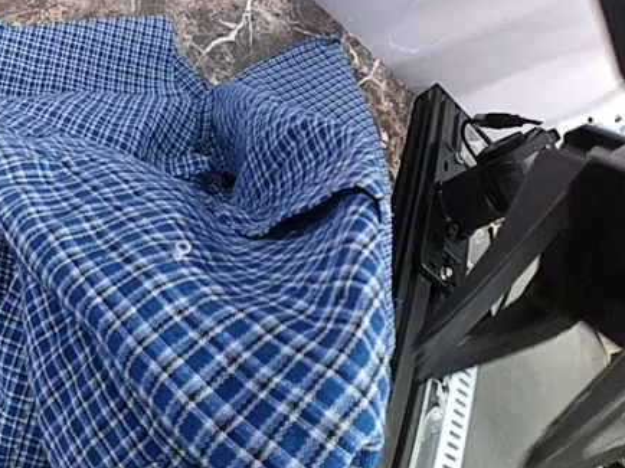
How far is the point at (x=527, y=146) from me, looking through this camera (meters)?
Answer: Estimated at 0.418 meters.
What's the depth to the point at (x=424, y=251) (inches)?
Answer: Its depth is about 18.3 inches.
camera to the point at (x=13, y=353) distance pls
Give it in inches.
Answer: 7.7 inches from the camera.
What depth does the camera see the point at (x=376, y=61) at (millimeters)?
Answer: Estimated at 572 millimeters.
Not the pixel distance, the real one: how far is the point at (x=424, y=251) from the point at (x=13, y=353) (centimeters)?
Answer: Straight line: 36.5 centimeters.
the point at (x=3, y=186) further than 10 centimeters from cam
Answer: yep
